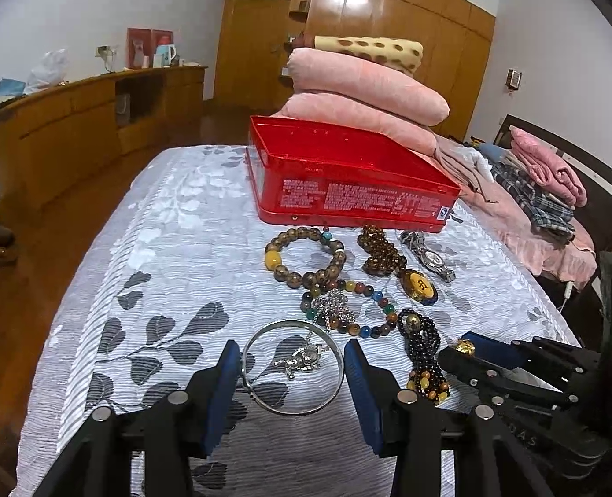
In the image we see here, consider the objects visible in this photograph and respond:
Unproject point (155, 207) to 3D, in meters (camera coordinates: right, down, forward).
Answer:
(-0.158, -0.047, 0.254)

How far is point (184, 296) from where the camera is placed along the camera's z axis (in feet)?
0.569

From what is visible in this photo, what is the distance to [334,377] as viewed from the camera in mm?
148

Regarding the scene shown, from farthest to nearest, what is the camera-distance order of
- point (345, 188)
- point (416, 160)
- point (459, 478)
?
point (416, 160) → point (345, 188) → point (459, 478)

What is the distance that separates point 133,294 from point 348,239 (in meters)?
0.203

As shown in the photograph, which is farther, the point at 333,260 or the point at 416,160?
the point at 416,160

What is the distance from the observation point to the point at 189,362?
0.135 meters

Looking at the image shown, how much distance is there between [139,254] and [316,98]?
953 mm

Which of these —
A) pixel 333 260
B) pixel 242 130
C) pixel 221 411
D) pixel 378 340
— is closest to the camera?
pixel 221 411

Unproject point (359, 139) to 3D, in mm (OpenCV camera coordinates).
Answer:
(99, -200, 463)

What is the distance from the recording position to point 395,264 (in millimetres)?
240

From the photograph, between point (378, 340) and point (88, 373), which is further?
point (378, 340)

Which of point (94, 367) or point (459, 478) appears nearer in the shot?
point (459, 478)

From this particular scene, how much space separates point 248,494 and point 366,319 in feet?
0.463

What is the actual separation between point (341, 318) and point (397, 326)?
0.159 ft

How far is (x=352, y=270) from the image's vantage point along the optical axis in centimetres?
23.4

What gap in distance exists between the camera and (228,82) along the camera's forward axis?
129.53 inches

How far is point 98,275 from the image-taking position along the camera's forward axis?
6.61 inches

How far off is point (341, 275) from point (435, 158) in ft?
3.337

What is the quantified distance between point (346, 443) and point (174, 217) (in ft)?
0.796

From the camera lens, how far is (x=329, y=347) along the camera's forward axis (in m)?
0.164

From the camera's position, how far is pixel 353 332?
6.87 inches

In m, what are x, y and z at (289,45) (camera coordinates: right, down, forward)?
(-0.168, -2.642, 2.772)
